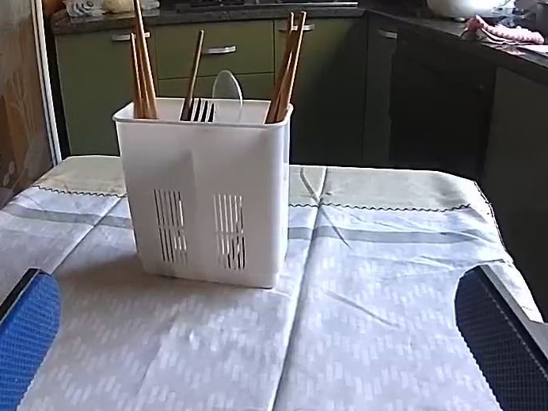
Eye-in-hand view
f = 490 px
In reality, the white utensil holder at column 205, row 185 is 13.9cm wide.
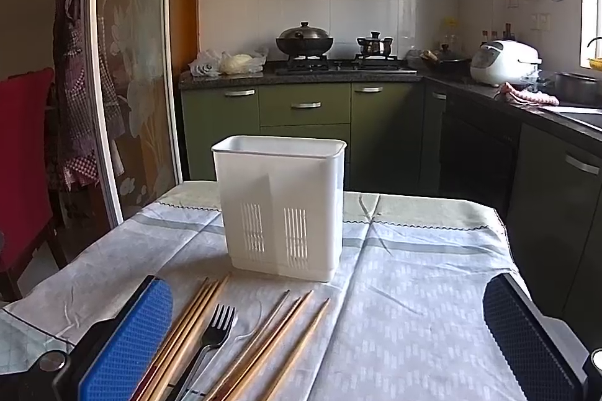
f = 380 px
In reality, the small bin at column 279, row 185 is 14.0cm wide.
